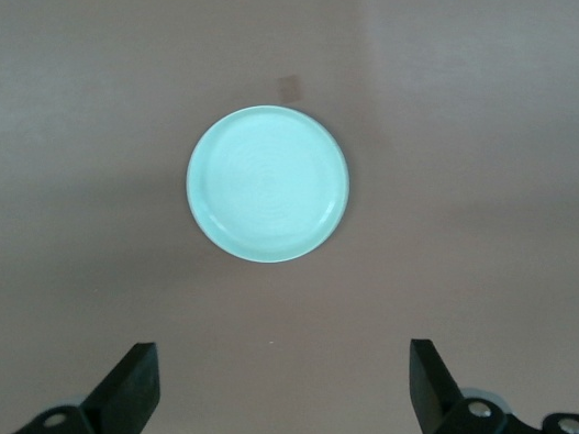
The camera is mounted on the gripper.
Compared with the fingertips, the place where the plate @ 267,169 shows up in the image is higher.
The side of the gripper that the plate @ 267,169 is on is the left.
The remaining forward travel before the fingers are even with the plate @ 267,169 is 350 millimetres.
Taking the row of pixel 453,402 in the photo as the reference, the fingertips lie above it.
